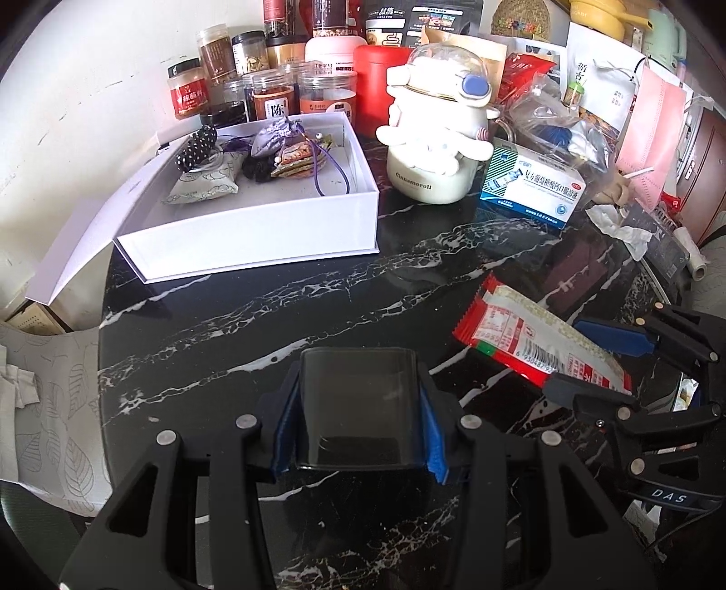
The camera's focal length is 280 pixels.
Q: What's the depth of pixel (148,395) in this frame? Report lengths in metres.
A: ~0.151 metres.
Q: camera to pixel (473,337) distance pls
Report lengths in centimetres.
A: ~13.0 centimetres.
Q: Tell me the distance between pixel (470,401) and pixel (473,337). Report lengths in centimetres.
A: ~5.8 centimetres.
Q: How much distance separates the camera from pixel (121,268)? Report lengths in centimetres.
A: ~22.4 centimetres.
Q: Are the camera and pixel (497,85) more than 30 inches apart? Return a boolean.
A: False
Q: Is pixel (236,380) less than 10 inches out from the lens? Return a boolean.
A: True
